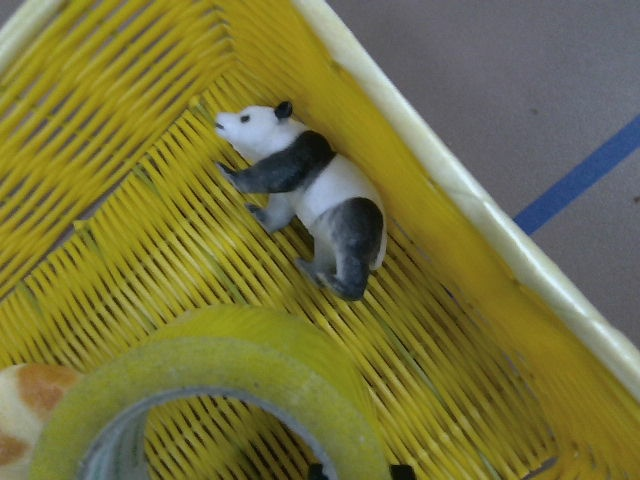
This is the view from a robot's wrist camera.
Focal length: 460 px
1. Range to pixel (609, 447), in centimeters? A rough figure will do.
~17cm
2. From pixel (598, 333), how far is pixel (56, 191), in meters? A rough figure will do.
~0.23m
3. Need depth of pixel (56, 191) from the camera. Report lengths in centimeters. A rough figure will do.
~22cm
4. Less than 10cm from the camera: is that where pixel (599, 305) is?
no
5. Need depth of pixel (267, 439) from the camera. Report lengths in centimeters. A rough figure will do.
~22cm
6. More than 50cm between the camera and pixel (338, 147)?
no
